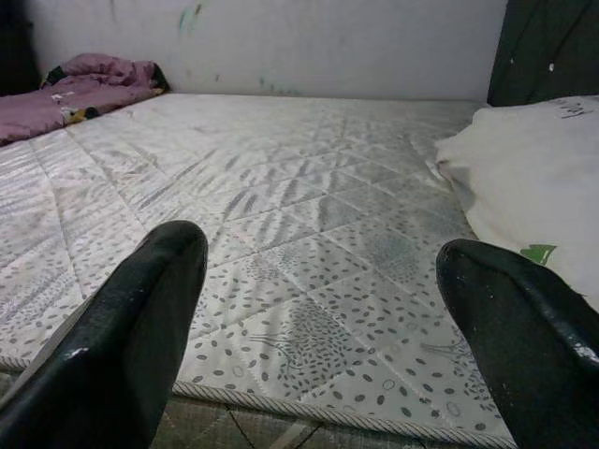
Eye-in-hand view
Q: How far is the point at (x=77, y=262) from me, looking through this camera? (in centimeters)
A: approximately 45.1 cm
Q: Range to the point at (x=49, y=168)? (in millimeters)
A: approximately 748 mm
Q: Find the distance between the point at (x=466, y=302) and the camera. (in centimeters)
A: approximately 8.9 cm
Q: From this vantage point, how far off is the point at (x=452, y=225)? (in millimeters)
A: approximately 547 mm
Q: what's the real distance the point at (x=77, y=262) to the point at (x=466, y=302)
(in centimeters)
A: approximately 47.5 cm
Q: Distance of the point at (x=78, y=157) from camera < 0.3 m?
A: no
